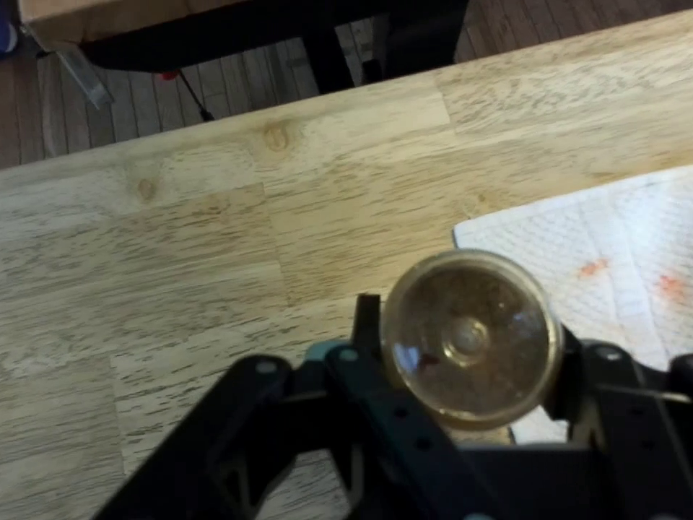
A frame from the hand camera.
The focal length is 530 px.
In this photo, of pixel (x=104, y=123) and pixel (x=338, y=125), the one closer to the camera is pixel (x=338, y=125).
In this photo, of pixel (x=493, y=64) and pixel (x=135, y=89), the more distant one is pixel (x=135, y=89).
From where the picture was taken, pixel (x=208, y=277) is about 25 centimetres away.
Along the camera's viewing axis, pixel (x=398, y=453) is 8 centimetres out.
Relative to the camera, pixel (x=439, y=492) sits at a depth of 7 centimetres.
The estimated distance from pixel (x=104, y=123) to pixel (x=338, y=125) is 119 centimetres.
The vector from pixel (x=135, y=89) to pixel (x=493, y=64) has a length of 123 centimetres.
